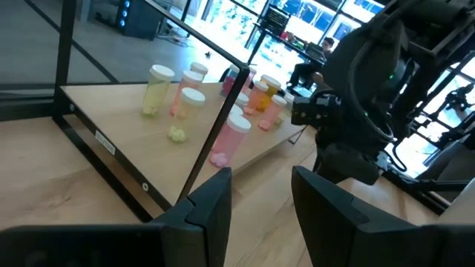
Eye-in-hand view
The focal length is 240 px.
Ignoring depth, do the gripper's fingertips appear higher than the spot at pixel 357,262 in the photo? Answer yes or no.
Yes.
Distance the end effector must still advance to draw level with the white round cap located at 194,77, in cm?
About 21.8 centimeters.
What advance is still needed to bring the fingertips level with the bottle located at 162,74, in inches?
About 7.6 inches.
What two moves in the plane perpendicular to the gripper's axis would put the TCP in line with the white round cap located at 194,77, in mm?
70 millimeters to the left, 21 millimeters up.
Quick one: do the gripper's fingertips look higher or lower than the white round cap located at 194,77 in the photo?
Lower.
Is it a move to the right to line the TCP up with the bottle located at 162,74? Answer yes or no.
No.
